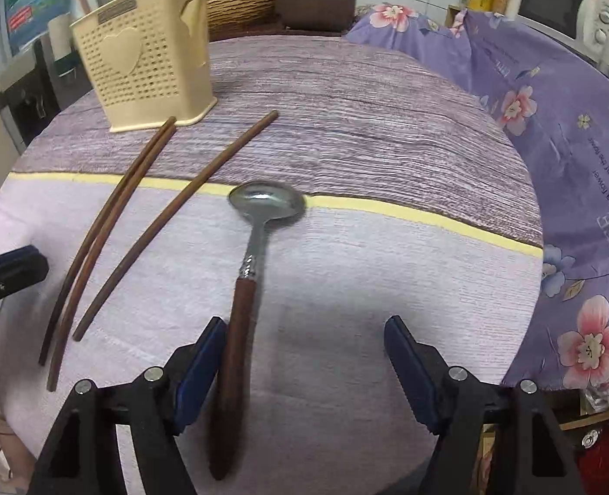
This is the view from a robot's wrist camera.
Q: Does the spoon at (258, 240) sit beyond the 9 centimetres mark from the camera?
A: yes
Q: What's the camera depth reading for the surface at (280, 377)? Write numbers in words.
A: eleven centimetres
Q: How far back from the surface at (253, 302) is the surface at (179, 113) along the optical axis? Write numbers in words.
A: ten centimetres
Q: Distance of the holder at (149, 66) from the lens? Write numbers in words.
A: seventeen centimetres
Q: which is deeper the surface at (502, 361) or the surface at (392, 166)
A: the surface at (392, 166)
